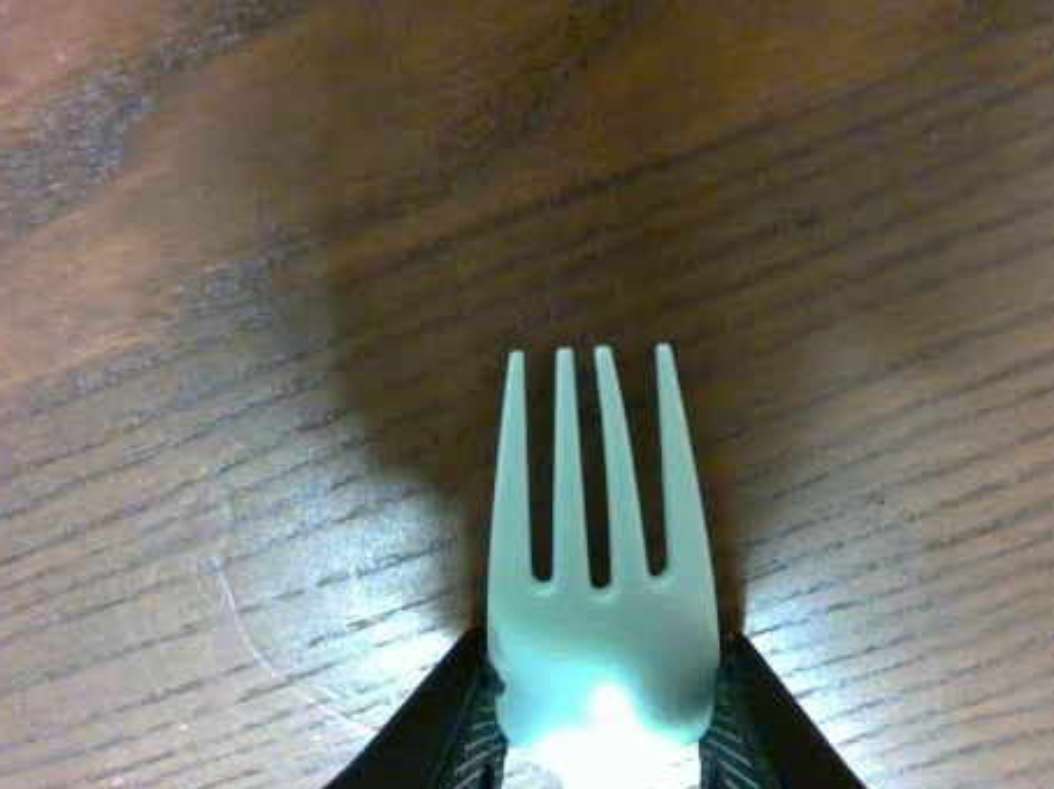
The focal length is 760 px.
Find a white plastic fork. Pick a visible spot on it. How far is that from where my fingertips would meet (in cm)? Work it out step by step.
Where the fingertips would meet: at (597, 691), depth ≈ 9.5 cm
White plastic fork: at (602, 653), depth ≈ 8.5 cm
Ahead = object depth - fingertip depth = 8.5 - 9.5 = -1.0 cm
Right of the fingertips ≈ 0.1 cm
Down from the fingertips ≈ -0.8 cm
Total distance = √(ahead² + right² + down²) = √((-1.0)² + 0.1² + (-0.8)²) = 1.3 cm
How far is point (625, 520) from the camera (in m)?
0.083
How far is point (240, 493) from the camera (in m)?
0.087
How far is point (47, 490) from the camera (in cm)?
8.8
